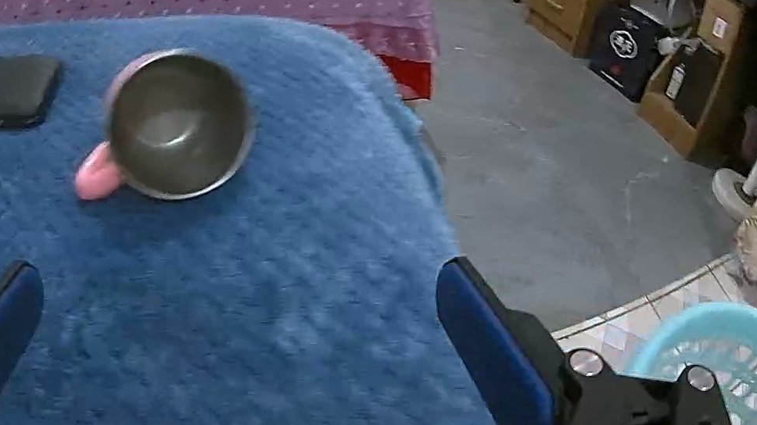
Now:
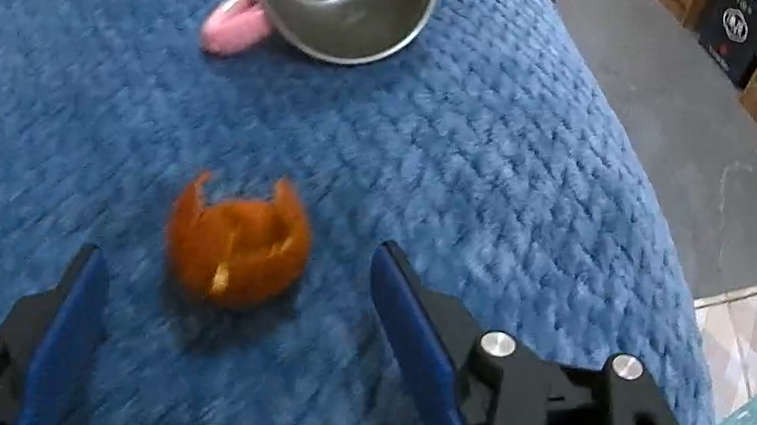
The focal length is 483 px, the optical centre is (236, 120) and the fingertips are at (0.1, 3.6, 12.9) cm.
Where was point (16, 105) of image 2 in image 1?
out of view
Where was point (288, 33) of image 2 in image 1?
[134, 182]
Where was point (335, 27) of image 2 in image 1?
[172, 170]
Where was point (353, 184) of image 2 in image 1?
[186, 292]
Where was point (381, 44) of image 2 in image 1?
[208, 179]
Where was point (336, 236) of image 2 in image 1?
[175, 331]
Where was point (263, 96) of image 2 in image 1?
[124, 230]
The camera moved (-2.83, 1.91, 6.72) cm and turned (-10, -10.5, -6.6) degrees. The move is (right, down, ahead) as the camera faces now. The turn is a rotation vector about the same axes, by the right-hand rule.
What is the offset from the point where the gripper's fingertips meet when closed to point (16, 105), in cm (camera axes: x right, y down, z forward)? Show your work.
Match in image 1: out of view, so can't triangulate
Estimated depth: about 19.1 cm
Right of the camera: about -9.4 cm
Down from the camera: about -0.7 cm
From the fingertips = (right, down, depth) - fingertips = (-9.4, -0.7, 19.1) - (0.1, 3.6, 12.9) = (-9.5, -4.3, 6.2) cm
If I closed now, would that point be between the fingertips? no
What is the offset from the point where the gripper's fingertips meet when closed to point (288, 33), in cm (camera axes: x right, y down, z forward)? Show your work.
Match in image 1: (134, 182)
Lens distortion: small
With the camera's turn undone = (134, 182) rotated by (10, 10.5, 6.6) degrees = (223, 90)
Parallax in x = 223 - 288 = -65 px
Pixels from centre = 223 - 236 = -13 px
Depth = (focal length * move right - pixels from centre * move ahead) / parallax = (483 * (-2.83) - (-13) * 6.72) / (-65) = (-1366.89 - (-87.36)) / (-65) = -1279.53 / (-65) = 19.7 cm
Right of the camera = (x - centre x) * depth / focal length = (288 - 236) * 19.7 / 483 = 2.1 cm
Down from the camera = (y - centre y) * depth / focal length = (33 - 120) * 19.7 / 483 = -3.5 cm
From the fingertips = (right, down, depth) - fingertips = (2.1, -3.5, 19.7) - (0.1, 3.6, 12.9) = (2.0, -7.1, 6.8) cm
If I closed now, would that point be between the fingertips? no
